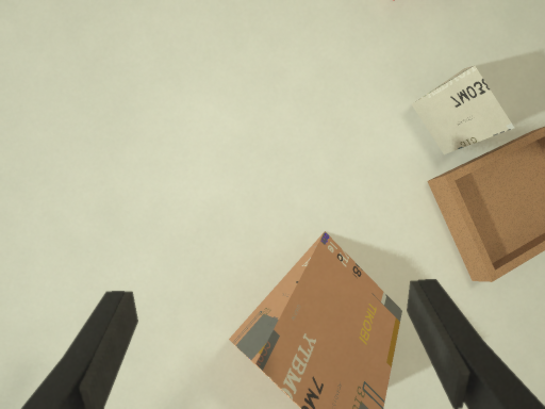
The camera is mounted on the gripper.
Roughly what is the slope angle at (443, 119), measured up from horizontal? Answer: roughly 90°
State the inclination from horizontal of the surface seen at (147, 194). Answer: roughly 0°
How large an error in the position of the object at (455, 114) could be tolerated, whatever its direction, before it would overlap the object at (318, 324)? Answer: roughly 11 centimetres
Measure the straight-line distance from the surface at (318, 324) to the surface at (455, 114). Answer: roughly 18 centimetres
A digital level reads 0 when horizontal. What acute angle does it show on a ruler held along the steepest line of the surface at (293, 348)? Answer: roughly 38°
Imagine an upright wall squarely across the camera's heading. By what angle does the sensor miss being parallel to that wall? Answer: roughly 73°
